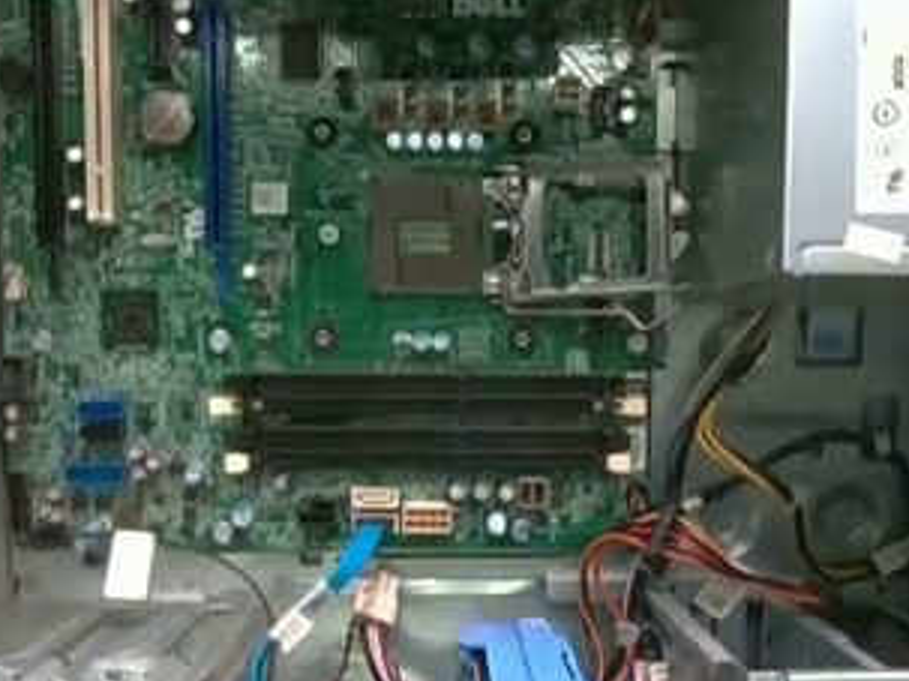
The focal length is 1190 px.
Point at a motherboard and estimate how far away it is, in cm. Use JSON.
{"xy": [340, 199], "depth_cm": 43.7}
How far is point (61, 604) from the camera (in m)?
0.443
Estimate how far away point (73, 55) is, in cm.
42.8
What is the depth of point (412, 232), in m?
0.439
